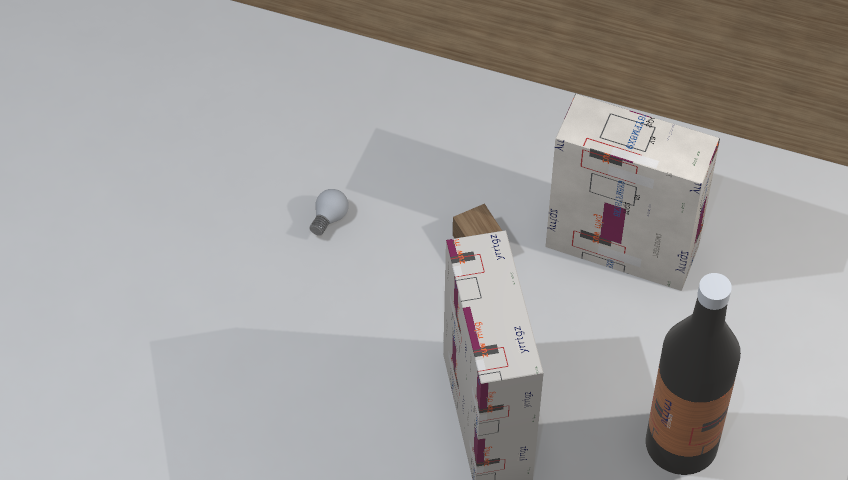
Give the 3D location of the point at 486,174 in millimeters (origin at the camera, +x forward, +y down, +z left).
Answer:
(2449, -74, -71)

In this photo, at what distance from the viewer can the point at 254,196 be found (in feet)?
7.97

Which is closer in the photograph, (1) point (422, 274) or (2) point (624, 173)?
(2) point (624, 173)

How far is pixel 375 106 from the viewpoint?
2.50 m

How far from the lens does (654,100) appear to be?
3640mm

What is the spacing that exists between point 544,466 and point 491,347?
0.23 metres

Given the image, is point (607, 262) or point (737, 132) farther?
point (737, 132)

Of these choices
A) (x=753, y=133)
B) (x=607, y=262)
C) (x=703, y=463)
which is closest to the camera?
(x=703, y=463)

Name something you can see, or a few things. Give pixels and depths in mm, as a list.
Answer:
- box [629, 191]: 2251 mm

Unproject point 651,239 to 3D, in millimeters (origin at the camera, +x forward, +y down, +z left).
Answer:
(2305, -1, -243)

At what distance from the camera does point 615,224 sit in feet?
7.57

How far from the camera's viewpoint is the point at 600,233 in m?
2.33

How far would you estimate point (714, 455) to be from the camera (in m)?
2.23

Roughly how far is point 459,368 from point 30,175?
1.910ft

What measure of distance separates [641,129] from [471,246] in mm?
239

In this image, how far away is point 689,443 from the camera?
2.18m

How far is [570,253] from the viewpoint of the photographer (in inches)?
93.86

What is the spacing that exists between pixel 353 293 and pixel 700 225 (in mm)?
384
